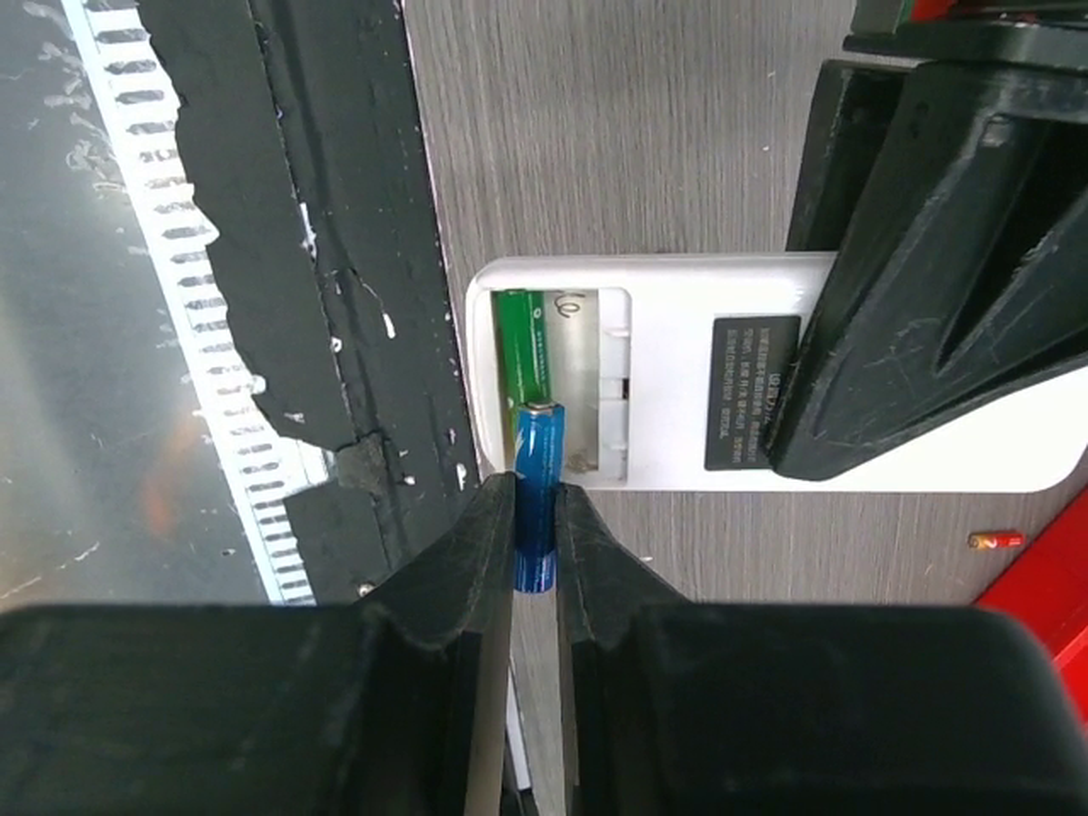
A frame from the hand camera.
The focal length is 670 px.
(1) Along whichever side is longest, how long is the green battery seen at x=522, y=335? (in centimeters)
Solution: 2.4 centimeters.
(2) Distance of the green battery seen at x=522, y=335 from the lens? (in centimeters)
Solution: 13.8 centimeters.
